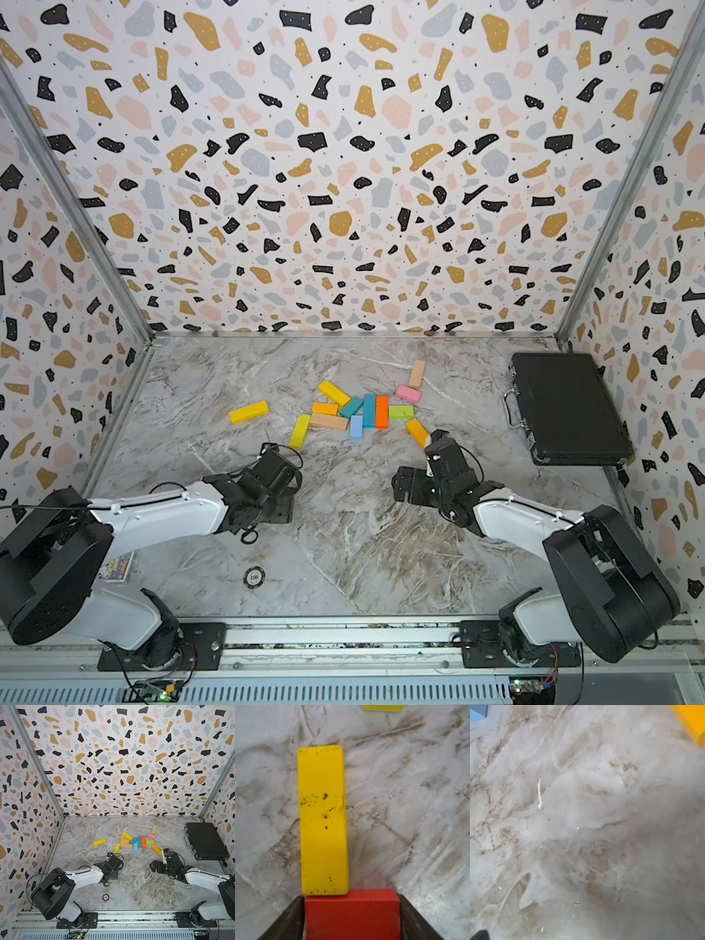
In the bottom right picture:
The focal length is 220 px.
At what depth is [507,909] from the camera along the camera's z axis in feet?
0.494

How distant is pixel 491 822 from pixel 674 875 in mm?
125

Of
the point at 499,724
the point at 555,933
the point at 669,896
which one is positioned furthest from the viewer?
the point at 499,724

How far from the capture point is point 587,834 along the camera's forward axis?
12.8cm

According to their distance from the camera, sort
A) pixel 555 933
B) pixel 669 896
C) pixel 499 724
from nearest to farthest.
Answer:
1. pixel 669 896
2. pixel 555 933
3. pixel 499 724

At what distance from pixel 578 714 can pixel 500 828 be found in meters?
0.088

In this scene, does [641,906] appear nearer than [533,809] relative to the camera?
Yes

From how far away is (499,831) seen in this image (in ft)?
0.521

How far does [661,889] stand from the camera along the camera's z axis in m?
0.107

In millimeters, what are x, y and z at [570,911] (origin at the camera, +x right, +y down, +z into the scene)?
(-9, 47, 129)

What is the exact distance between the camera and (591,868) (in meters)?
0.125

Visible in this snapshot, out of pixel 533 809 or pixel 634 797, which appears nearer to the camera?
pixel 634 797

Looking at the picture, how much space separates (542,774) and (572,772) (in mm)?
22

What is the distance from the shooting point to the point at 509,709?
0.536 feet

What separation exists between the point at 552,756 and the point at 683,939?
4.65 inches

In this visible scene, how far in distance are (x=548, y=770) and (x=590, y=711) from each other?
0.042 meters

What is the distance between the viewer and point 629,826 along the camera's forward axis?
0.117 m

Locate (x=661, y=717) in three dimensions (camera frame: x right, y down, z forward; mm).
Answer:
(39, -51, 113)

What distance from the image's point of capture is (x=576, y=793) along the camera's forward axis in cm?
13.3

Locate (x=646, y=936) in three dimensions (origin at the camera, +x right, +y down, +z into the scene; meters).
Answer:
(0.029, 0.052, 0.109)

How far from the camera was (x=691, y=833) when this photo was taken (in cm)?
10.3

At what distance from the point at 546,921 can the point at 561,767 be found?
0.087m

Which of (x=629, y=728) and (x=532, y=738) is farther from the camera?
(x=532, y=738)
